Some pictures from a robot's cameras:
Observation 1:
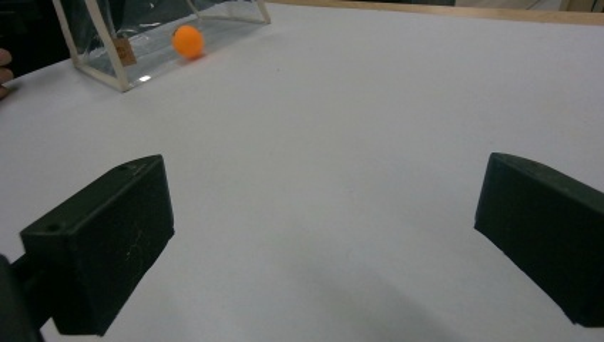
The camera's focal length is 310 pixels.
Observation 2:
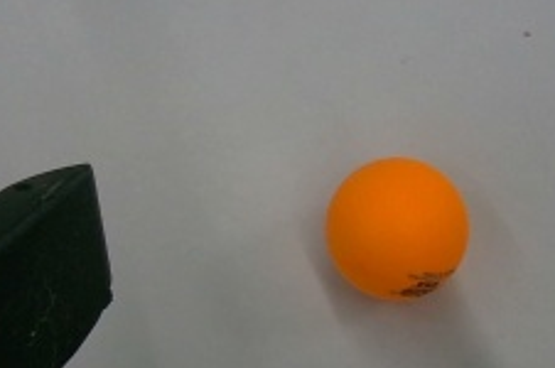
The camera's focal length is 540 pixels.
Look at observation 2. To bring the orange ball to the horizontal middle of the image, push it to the left.
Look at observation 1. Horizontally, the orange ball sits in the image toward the left.
